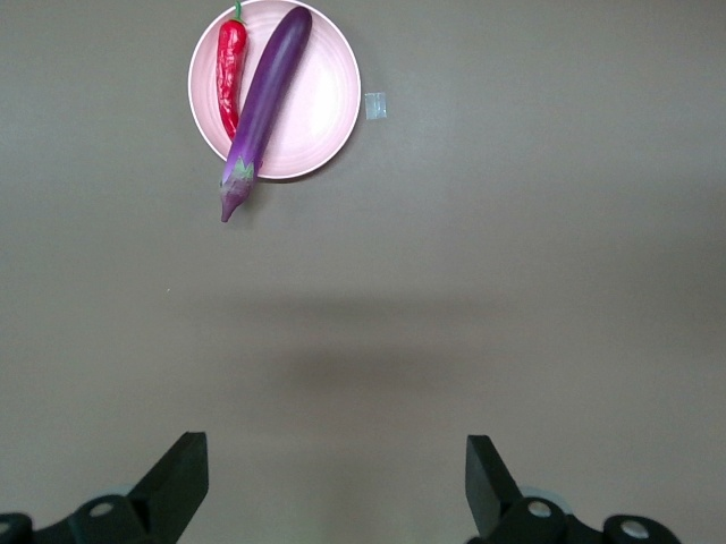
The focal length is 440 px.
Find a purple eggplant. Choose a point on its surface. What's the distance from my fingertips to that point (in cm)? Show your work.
Where the fingertips would meet: pixel (338, 443), depth ≈ 16.4 cm
Purple eggplant: pixel (284, 51), depth ≈ 48.5 cm
Forward = object depth − fingertip depth = 48.5 − 16.4 = 32.1 cm
Right of the fingertips ≈ -8.1 cm
Down from the fingertips ≈ -31.3 cm
Straight-line distance = √(forward² + right² + down²) = √(32.1² + (-8.1)² + (-31.3)²) = 45.6 cm
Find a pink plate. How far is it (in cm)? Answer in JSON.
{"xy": [319, 113], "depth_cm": 52.5}
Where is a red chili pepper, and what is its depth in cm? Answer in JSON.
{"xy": [233, 34], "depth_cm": 48.8}
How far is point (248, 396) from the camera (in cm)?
59.0
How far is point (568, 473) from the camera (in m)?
0.605
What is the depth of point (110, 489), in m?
0.617
